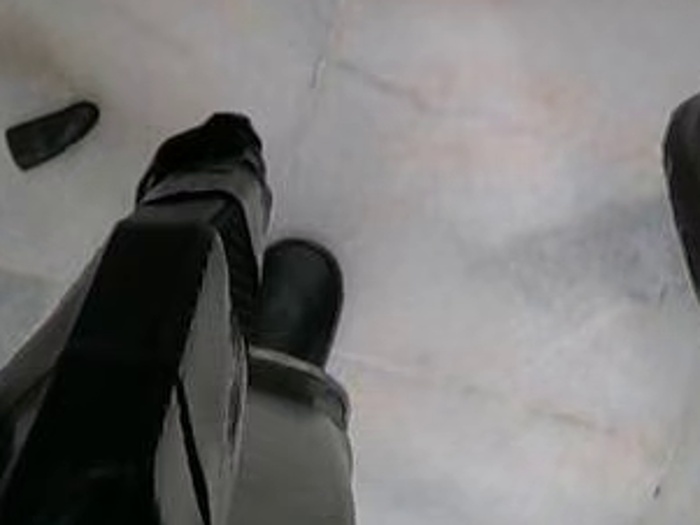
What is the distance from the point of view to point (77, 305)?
2.78 inches

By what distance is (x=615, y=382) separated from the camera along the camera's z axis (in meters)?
0.657

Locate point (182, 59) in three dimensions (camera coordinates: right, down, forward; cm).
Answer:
(-11.2, -13.7, 62.3)

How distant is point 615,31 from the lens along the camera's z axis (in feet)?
2.018

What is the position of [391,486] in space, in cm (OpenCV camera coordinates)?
(3.0, 15.5, 67.7)

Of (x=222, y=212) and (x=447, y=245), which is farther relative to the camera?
(x=447, y=245)

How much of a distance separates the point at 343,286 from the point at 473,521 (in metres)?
0.190

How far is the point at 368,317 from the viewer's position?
2.139 feet

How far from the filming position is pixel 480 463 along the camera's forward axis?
67.1 cm

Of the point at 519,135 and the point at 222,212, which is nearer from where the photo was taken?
the point at 222,212

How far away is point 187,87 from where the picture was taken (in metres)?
0.626

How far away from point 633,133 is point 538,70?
0.078 metres

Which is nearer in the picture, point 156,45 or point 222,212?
point 222,212

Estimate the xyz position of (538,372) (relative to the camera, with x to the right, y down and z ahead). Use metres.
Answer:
(0.130, 0.075, 0.658)

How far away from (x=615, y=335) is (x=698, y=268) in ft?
1.899

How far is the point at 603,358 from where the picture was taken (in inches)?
25.77

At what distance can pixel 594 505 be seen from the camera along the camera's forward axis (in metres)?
0.674

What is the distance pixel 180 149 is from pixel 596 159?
1.849 feet

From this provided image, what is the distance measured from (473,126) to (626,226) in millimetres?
125

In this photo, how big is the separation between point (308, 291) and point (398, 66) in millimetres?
161

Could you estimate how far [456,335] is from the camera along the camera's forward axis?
2.144 feet
